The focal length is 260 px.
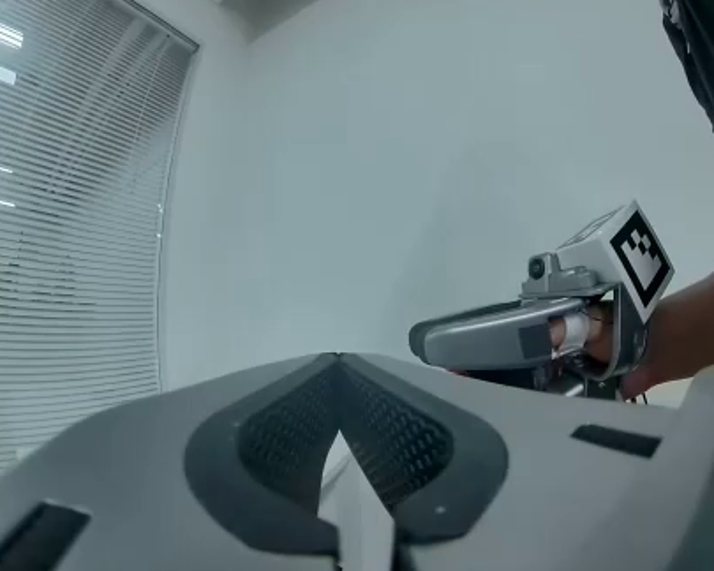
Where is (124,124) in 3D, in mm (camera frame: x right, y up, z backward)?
(-853, 536, -645)

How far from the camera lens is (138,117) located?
26.96 inches

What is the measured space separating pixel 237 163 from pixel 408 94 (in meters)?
0.805

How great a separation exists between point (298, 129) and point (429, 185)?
0.572 m

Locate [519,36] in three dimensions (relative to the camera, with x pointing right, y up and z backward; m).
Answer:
(0.527, 0.736, -0.520)

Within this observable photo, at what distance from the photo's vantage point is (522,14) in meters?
0.496

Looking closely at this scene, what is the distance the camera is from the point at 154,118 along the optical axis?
29.20 inches

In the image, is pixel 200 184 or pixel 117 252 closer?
pixel 117 252

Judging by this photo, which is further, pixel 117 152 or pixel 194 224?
pixel 194 224

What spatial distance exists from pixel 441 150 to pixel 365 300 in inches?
19.53

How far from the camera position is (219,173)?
104.3cm

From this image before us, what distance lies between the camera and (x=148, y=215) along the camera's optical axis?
796 millimetres

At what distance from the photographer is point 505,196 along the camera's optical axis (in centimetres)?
61.7

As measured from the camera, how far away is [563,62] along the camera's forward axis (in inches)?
19.00

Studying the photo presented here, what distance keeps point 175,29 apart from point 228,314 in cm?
134.5

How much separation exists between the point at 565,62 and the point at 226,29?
5.214 ft

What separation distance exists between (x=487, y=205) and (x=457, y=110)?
303 mm

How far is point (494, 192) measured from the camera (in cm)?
62.6

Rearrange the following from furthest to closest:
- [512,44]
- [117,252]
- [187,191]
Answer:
[187,191] > [117,252] > [512,44]

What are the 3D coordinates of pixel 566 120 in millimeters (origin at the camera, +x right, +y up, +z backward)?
(576, 406, -516)

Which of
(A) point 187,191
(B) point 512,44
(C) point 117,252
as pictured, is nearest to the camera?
(B) point 512,44

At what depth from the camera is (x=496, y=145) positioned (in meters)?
0.609
